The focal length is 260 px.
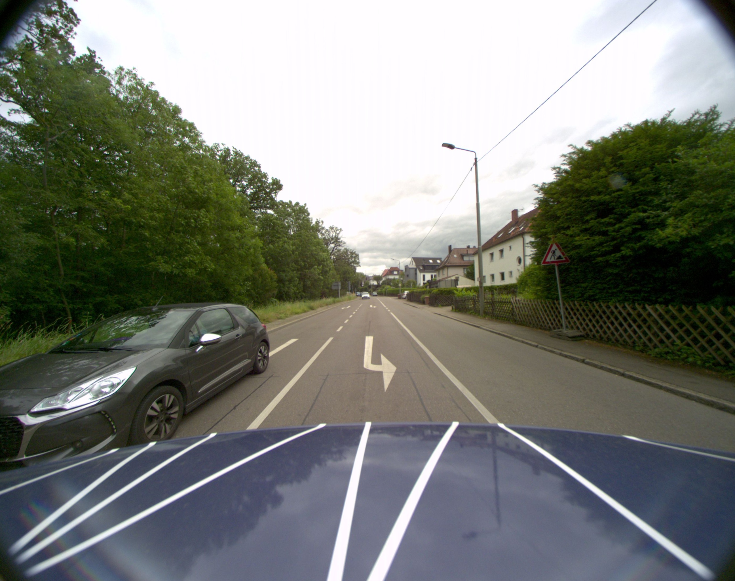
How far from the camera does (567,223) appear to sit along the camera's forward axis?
6781 mm

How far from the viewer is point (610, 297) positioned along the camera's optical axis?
6.36 meters

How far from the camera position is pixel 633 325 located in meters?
6.03

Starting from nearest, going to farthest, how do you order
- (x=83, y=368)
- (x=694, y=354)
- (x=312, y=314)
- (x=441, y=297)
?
(x=83, y=368)
(x=694, y=354)
(x=312, y=314)
(x=441, y=297)

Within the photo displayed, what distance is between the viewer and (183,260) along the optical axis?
13504mm

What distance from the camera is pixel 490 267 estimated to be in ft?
114

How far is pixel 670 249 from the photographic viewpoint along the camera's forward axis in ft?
14.8

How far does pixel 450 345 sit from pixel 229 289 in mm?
16882

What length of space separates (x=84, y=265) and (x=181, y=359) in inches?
538

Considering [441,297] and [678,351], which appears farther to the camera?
[441,297]

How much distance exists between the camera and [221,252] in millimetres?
18335

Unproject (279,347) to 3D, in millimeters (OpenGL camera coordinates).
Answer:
(-2836, -1717, -8140)

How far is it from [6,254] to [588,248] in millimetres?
15630

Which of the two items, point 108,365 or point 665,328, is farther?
point 665,328

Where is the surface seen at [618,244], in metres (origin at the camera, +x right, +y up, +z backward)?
(5.71, 1.11, -5.91)

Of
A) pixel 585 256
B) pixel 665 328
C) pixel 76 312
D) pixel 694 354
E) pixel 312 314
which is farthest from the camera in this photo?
pixel 312 314

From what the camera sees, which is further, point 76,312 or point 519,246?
point 519,246

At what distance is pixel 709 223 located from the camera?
432cm

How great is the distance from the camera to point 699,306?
17.5 ft

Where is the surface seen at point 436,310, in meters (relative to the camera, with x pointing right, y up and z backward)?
(5.60, -1.40, -21.33)

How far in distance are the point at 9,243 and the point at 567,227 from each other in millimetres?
15473

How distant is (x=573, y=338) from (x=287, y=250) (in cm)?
2780

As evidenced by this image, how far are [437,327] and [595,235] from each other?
6596mm
